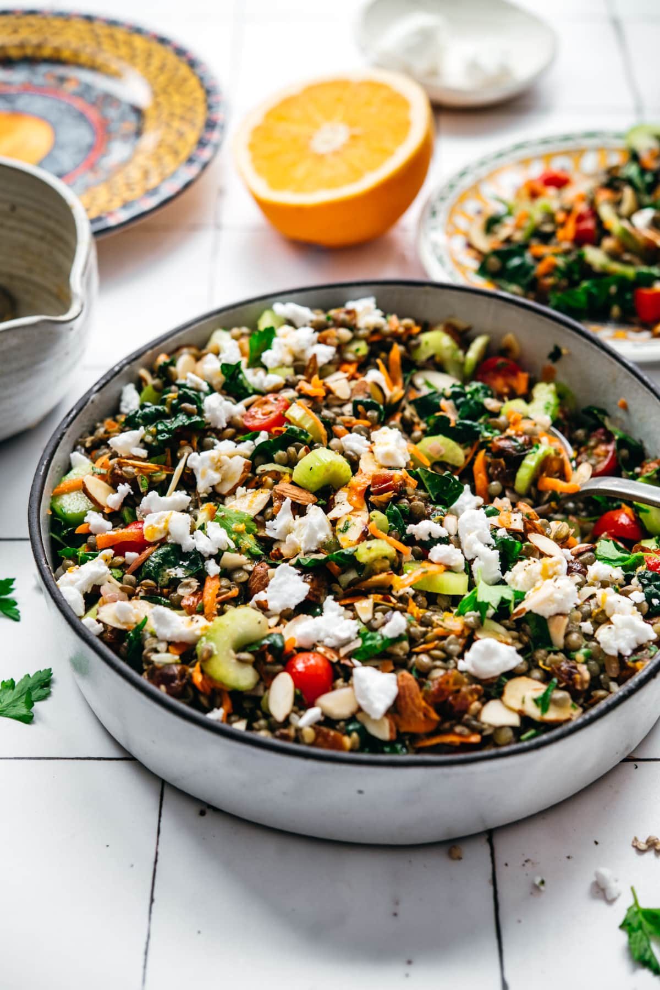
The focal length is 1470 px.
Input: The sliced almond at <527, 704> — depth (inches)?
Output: 15.5 in
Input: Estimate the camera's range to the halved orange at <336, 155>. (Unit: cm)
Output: 57.5 cm
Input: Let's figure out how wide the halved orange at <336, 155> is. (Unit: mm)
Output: 77 mm
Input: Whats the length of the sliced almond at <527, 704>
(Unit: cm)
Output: 2.1 cm
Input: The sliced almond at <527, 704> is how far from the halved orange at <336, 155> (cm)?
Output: 26.6 cm
